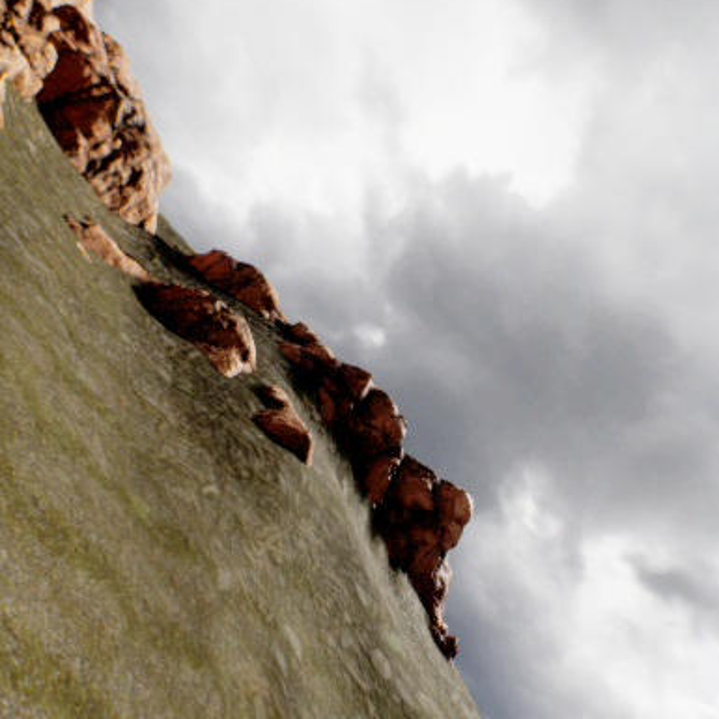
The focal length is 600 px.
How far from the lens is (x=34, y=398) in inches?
515

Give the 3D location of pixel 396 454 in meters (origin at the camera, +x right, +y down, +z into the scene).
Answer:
(2.49, 6.33, 38.21)

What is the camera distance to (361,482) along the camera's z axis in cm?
3630

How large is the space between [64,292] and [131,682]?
1406 centimetres

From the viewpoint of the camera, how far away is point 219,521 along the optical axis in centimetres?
1791

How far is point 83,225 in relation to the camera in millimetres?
28286

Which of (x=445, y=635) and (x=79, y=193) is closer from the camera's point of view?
(x=79, y=193)

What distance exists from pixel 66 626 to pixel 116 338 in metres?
14.2

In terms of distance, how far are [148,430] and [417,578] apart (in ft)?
98.8

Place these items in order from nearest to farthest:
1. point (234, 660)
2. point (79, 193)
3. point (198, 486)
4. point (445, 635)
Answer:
1. point (234, 660)
2. point (198, 486)
3. point (79, 193)
4. point (445, 635)

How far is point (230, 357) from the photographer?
29570mm

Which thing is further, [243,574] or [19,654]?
[243,574]

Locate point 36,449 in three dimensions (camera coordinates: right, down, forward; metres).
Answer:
(-6.01, 1.76, 11.75)

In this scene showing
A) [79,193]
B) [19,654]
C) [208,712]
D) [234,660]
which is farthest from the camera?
[79,193]

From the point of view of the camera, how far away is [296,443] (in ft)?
86.6

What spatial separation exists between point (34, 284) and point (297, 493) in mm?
11765

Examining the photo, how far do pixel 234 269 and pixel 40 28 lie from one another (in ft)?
55.1

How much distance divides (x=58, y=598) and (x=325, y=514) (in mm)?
17097

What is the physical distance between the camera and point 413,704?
2104 cm

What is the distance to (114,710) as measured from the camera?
894cm

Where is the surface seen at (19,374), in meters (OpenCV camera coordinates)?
(-6.94, 0.41, 13.12)

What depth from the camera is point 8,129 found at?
27.5 metres

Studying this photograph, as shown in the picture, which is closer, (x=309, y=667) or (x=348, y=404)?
(x=309, y=667)
